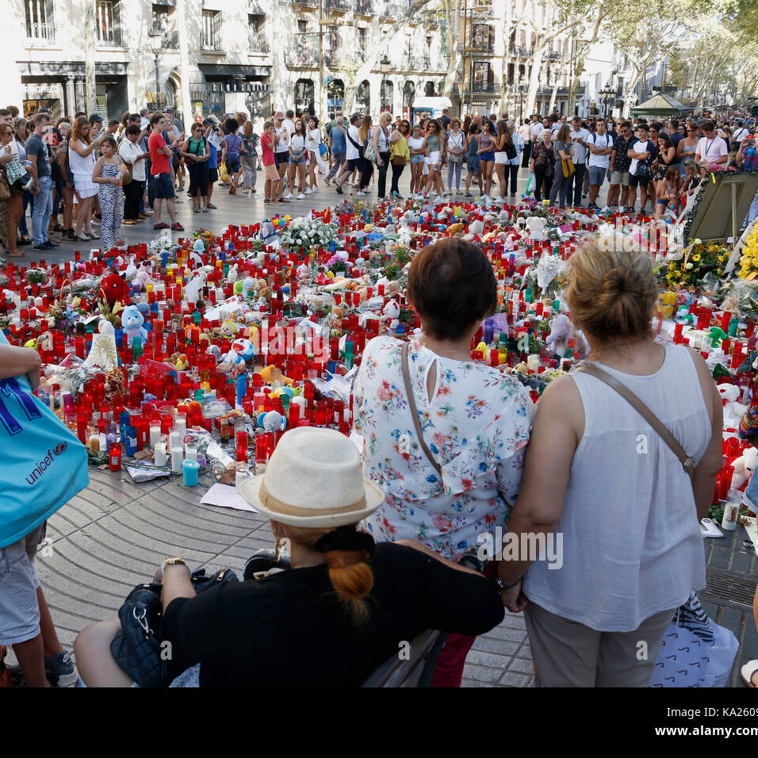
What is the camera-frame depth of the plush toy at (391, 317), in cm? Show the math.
Opposite edges: (390, 299), (394, 331)
Real span across the line of sight ≈ 28.6 cm
Span in the image = √((394 - 390)² + (331 - 299)²) = 32 px
Focal length ≈ 800 px
Distance from the camera = focal length × real span / span in the image = 800 × 28.6 / 32 = 715.0 cm
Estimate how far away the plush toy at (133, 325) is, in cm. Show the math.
Opposite edges: (133, 304), (142, 343)
Real span across the line of sight ≈ 33.2 cm
Span in the image = √((142 - 133)² + (343 - 304)²) = 40 px
Distance from the camera = focal length × real span / span in the image = 800 × 33.2 / 40 = 664.0 cm
